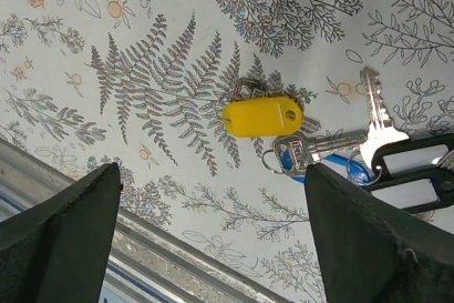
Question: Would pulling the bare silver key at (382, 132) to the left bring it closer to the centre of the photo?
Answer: Yes.

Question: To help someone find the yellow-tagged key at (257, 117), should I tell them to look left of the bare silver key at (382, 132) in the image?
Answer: Yes.

